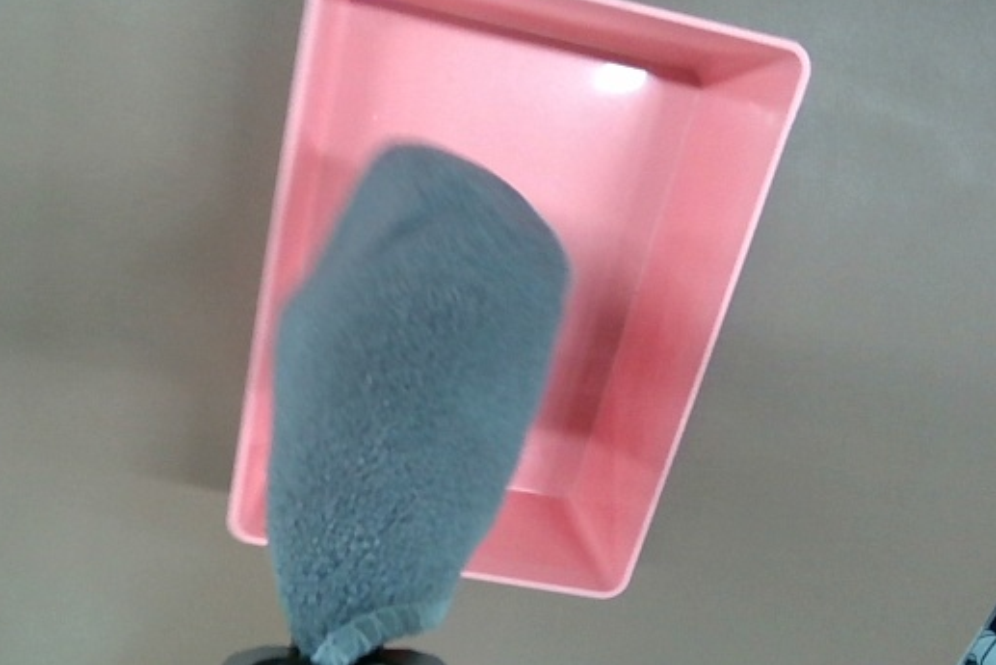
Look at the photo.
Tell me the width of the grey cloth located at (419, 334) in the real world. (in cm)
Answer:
5.3 centimeters.
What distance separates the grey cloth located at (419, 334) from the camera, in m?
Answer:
0.162 meters.
